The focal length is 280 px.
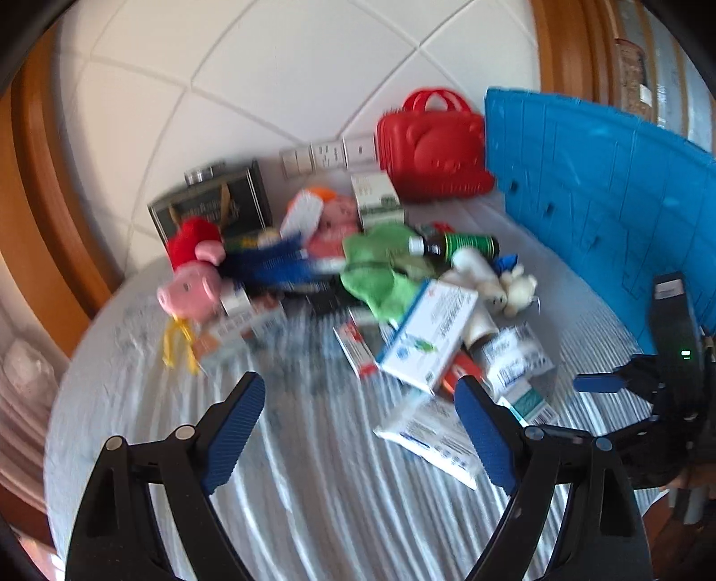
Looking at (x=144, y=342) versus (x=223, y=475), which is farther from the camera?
(x=144, y=342)

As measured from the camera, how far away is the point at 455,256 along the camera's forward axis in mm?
371

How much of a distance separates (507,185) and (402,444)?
0.522 meters

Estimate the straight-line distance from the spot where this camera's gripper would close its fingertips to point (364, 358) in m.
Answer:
0.172

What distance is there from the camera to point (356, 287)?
34.9cm

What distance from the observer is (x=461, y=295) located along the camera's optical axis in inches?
11.29

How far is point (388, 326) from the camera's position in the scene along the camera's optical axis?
0.332m

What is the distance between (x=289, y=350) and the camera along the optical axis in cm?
34.2

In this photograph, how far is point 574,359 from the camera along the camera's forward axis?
260 millimetres

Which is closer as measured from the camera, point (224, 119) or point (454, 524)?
point (454, 524)

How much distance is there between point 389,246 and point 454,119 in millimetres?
363

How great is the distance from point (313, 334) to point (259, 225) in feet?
1.109

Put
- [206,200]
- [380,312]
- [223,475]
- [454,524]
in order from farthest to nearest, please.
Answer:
[206,200]
[380,312]
[454,524]
[223,475]

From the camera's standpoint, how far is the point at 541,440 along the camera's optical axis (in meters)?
0.063

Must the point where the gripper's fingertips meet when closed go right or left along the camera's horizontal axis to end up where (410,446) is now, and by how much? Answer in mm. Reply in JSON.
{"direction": "right", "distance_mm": 49}

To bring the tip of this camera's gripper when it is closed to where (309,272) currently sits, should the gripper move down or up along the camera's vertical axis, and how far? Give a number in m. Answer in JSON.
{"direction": "up", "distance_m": 0.074}

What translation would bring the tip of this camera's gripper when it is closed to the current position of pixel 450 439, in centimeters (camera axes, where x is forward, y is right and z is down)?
(7.6, 8.2, 8.5)

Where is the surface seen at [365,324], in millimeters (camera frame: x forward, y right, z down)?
(340, 12, 30)

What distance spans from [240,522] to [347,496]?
0.110 metres

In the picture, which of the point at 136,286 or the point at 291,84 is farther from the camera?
the point at 136,286

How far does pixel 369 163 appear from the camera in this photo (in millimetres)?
637

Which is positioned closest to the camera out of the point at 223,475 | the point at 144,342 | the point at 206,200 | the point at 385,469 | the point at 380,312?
the point at 223,475

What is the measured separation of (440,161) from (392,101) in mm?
214

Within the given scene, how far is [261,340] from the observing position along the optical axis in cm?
35.7

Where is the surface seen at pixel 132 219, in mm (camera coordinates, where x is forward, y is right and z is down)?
(534, -598, -218)

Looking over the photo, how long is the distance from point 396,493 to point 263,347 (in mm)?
243

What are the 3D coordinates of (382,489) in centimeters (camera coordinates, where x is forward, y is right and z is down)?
(20.3, 2.3, 16.8)
